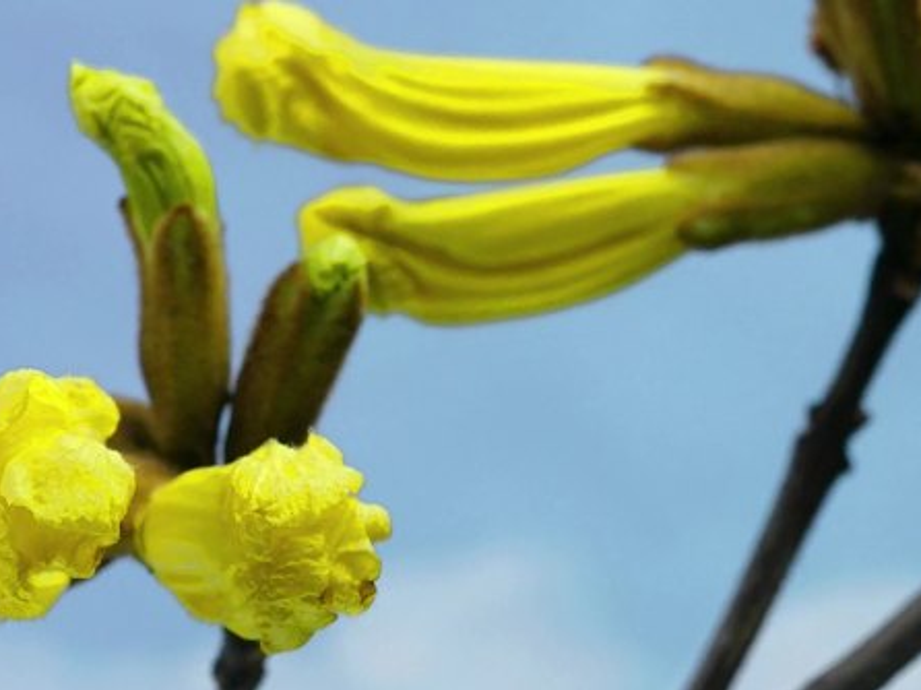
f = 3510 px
What's the camera's distance to the yellow flower located at x=579, y=226?
15.1 inches from the camera.

How distant is the flower tube located at x=34, y=486 from the green sepal located at x=296, y=354?
Estimated: 1.6 inches.

Is the flower tube located at x=34, y=486 less than 9.7 inches away from where the picture was taken?
Nope

What's the distance to the green sepal located at x=296, y=354 from the camera position?
13.6 inches or so.

How far away does the yellow bloom cluster located at x=184, y=531 sit from the point where this was shot?
About 12.8 inches from the camera.

Which one is less deep in the scene, pixel x=558, y=288 or pixel x=354, y=565?
Looks like pixel x=354, y=565.

